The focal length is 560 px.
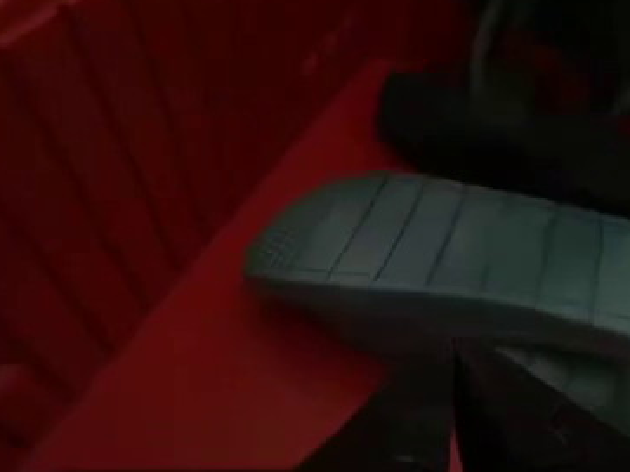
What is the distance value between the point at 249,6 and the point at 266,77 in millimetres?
55

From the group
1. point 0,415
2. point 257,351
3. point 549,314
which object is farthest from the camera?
point 257,351

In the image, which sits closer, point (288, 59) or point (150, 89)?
point (150, 89)

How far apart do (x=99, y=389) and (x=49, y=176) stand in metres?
0.137

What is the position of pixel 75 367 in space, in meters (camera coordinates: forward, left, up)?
(0.327, 0.129, -0.072)

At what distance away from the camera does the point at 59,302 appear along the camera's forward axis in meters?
0.299

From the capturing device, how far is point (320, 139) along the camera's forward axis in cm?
46.2

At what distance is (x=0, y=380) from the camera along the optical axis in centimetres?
28.3

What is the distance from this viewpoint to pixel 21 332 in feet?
0.933

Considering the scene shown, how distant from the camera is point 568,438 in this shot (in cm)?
6.0

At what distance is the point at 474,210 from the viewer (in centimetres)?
30.4

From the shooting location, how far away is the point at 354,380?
0.334 meters

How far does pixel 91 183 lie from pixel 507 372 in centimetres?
25.0

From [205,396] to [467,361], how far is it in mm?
271

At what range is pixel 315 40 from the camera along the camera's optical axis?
431 mm

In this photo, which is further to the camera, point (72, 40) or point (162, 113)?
point (162, 113)

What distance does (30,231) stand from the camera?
267 millimetres

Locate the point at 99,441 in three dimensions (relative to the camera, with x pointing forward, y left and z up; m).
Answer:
(0.321, 0.116, -0.113)

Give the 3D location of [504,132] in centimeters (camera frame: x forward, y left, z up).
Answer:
(38.6, -13.4, 7.3)

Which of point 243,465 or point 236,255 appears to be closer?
point 243,465

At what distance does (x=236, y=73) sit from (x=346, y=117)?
138mm

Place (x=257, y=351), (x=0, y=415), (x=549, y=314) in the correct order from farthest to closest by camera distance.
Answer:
(x=257, y=351) → (x=0, y=415) → (x=549, y=314)

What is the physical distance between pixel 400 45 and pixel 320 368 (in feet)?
1.030
